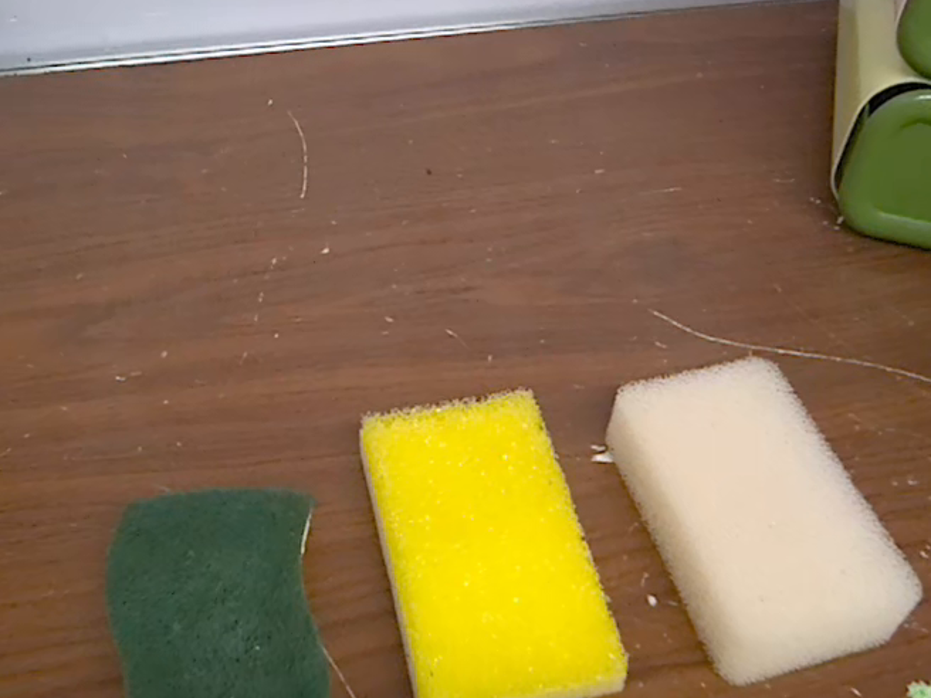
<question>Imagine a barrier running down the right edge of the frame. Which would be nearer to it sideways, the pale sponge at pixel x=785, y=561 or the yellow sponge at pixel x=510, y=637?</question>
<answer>the pale sponge</answer>
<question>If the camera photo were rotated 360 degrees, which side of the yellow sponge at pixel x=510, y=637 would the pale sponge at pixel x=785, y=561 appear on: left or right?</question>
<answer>right</answer>
